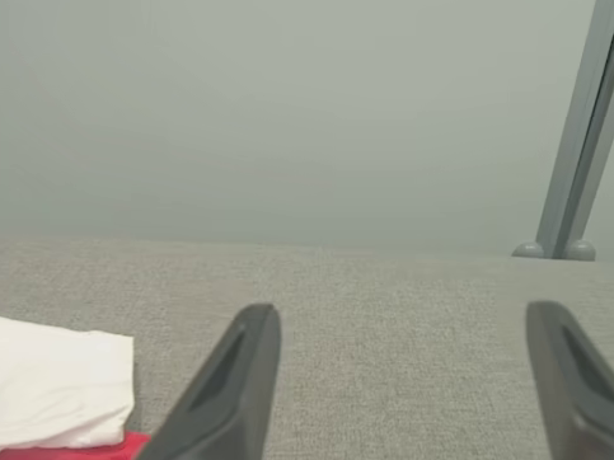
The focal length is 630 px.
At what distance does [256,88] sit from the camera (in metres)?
0.659

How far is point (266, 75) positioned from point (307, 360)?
1.344 feet

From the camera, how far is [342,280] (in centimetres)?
39.3

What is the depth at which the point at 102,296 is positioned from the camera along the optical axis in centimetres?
36.6

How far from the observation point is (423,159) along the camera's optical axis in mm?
693

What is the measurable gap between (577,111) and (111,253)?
0.510 meters

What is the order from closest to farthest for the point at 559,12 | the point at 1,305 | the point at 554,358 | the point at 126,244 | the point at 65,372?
the point at 554,358 → the point at 65,372 → the point at 1,305 → the point at 126,244 → the point at 559,12

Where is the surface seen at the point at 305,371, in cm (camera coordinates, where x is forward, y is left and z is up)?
(30.0, 0.1, -6.7)

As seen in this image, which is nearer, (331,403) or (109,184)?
(331,403)

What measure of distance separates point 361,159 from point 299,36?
14.5cm

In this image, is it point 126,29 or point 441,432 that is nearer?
point 441,432

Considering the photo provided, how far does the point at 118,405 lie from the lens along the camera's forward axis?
0.238m

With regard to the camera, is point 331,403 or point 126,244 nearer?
point 331,403

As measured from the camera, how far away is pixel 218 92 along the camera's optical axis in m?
0.662

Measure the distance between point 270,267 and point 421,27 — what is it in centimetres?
34.4

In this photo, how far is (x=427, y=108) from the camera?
26.22 inches

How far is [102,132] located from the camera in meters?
0.684

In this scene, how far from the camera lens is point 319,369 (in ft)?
0.992

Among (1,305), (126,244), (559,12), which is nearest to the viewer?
(1,305)

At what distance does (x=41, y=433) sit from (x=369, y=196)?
0.527m

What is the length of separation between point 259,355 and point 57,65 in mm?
627

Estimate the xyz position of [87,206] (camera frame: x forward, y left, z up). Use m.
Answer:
(0.722, 0.233, 0.025)

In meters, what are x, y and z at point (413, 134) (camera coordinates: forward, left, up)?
(0.678, -0.114, 0.104)
